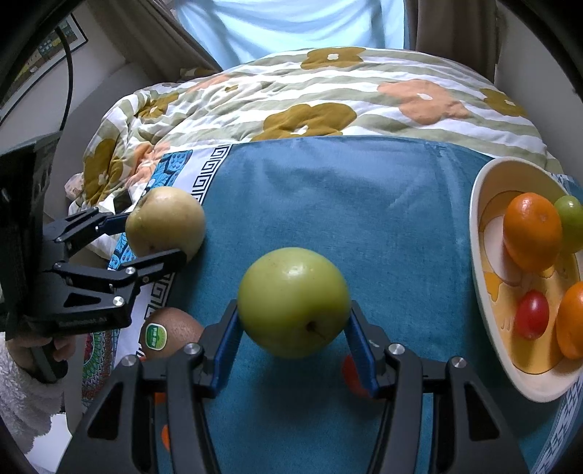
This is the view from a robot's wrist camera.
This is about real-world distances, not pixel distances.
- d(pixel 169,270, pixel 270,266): 10 cm
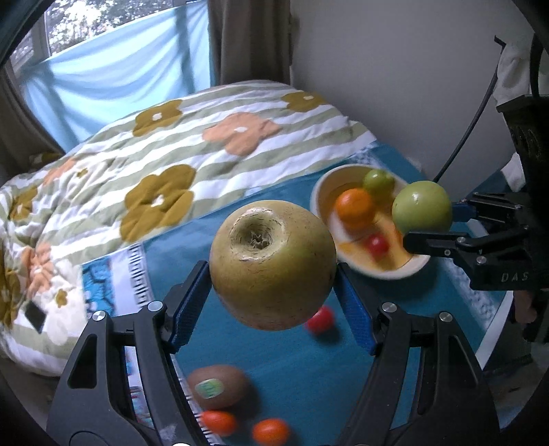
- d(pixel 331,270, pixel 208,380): 16 cm
